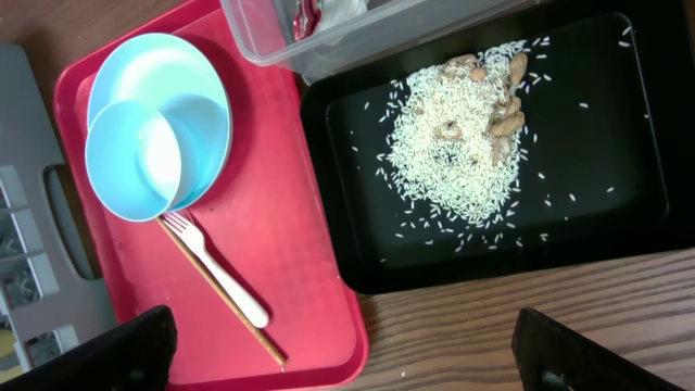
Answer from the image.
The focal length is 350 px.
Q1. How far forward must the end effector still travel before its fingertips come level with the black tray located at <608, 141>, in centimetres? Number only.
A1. 19.3

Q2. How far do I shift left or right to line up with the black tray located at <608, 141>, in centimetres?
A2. right 20.4

